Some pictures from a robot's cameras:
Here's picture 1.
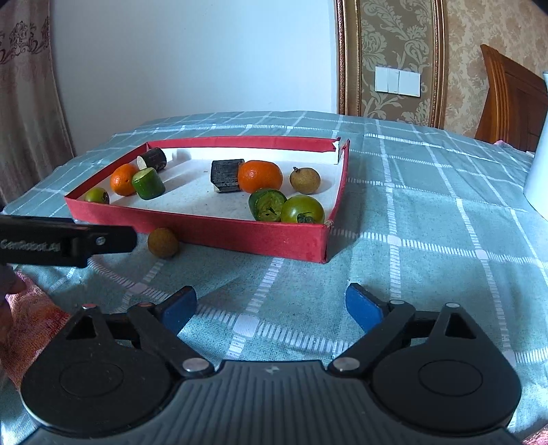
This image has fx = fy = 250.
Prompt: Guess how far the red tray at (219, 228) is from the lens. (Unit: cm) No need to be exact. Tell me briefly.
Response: Somewhere near 19 cm.

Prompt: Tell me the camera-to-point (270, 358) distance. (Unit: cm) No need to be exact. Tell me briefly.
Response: 13 cm, roughly.

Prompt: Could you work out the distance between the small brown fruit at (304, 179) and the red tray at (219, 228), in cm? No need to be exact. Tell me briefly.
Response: Close to 11 cm.

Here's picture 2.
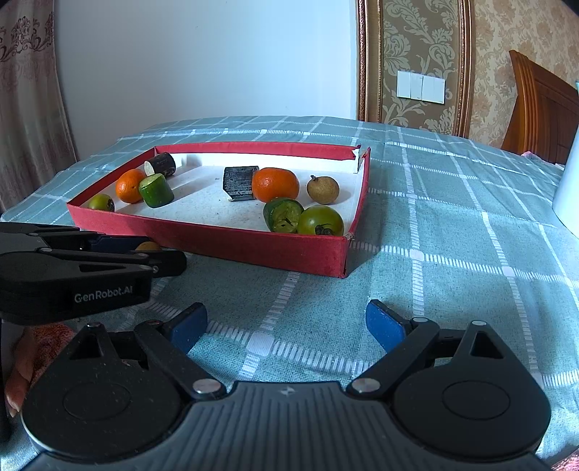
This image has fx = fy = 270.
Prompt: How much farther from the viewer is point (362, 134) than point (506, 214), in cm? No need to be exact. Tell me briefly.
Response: That's about 24 cm.

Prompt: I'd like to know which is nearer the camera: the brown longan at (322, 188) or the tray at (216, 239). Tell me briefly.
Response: The nearer one is the tray.

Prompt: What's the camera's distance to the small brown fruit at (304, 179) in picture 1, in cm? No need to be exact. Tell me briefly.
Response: Depth: 25 cm.

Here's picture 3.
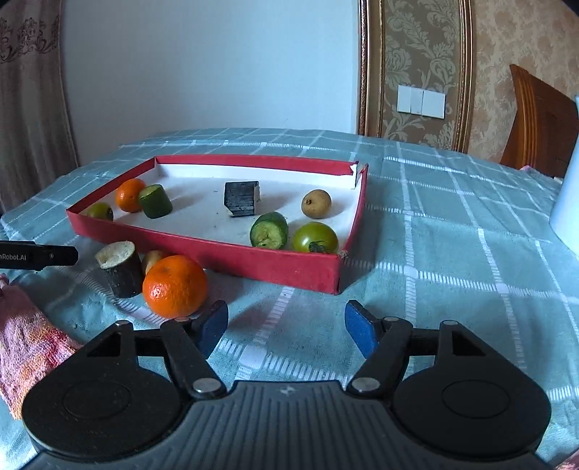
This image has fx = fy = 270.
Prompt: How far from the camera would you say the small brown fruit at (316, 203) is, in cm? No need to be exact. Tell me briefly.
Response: The camera is 26 cm from the small brown fruit at (316, 203).

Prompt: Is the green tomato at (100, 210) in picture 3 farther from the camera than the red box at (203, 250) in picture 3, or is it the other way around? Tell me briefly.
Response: I think the green tomato.

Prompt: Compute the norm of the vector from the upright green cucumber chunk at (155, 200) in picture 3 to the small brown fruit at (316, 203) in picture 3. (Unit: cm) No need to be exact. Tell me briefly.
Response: Estimated: 17 cm.

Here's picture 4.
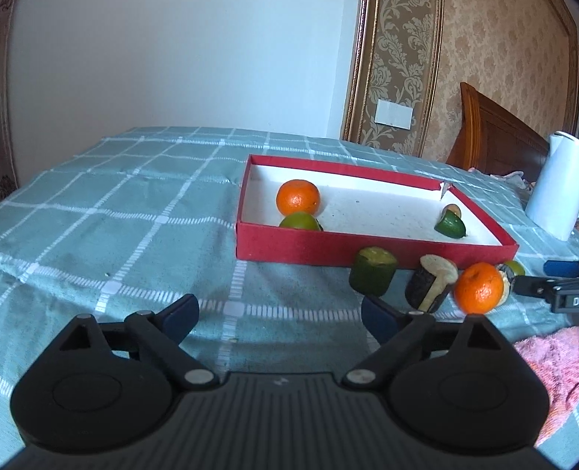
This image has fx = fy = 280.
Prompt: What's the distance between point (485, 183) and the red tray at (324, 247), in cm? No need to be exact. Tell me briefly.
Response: I'd say 74 cm.

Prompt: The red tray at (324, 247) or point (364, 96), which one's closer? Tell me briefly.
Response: The closer one is the red tray at (324, 247).

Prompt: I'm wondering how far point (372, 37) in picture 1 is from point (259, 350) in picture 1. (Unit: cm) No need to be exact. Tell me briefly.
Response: The distance is about 90 cm.

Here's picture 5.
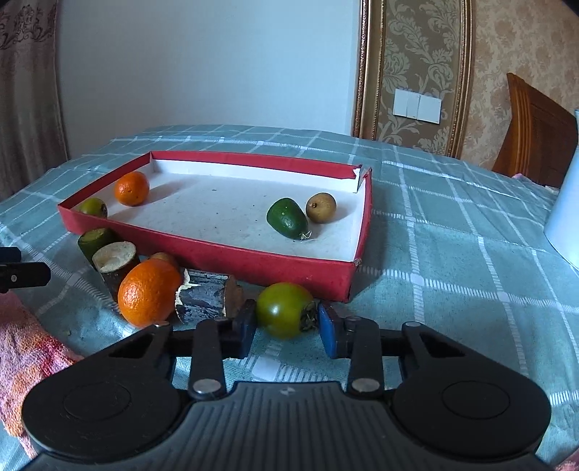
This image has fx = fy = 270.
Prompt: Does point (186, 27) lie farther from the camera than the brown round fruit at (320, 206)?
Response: Yes

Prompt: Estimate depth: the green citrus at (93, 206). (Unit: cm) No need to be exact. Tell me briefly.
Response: Approximately 22 cm.

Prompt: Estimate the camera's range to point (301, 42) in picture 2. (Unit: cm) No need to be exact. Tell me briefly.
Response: About 71 cm from the camera.

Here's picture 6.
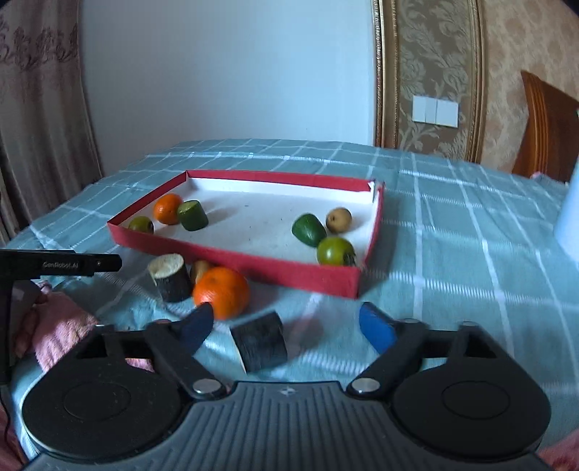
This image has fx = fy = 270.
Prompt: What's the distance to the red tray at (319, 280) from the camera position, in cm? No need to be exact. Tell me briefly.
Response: It's 22 cm away.

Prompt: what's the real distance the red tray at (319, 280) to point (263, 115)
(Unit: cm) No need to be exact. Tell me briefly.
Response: Roughly 85 cm in a straight line.

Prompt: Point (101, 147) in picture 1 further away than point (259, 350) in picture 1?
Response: Yes

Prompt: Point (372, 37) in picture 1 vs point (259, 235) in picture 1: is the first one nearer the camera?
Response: No

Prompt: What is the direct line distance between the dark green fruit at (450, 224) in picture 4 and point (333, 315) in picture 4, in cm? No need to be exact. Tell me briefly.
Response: roughly 21 cm

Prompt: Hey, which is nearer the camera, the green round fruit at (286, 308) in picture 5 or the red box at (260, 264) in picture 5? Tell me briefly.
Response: The green round fruit, it seems.

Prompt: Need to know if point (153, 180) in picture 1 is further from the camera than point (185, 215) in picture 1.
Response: Yes

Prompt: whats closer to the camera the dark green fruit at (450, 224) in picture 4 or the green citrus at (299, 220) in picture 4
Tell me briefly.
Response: Pretty sure it's the green citrus.

